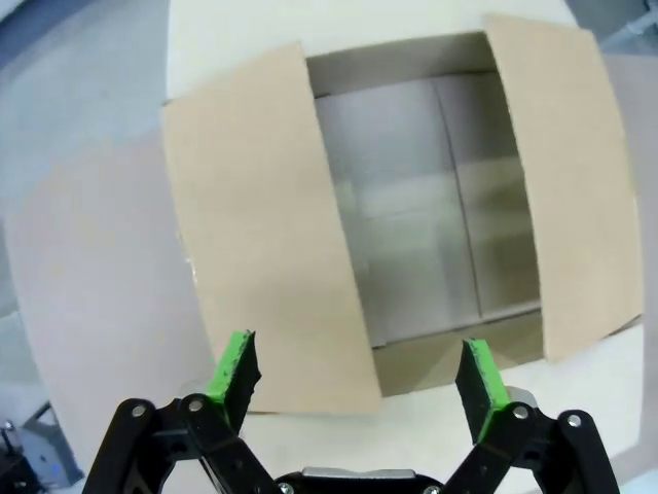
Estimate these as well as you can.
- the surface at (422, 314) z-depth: 36 cm
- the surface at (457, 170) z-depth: 35 cm
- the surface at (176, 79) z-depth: 27 cm
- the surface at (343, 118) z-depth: 35 cm
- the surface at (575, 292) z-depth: 23 cm
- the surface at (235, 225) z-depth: 26 cm
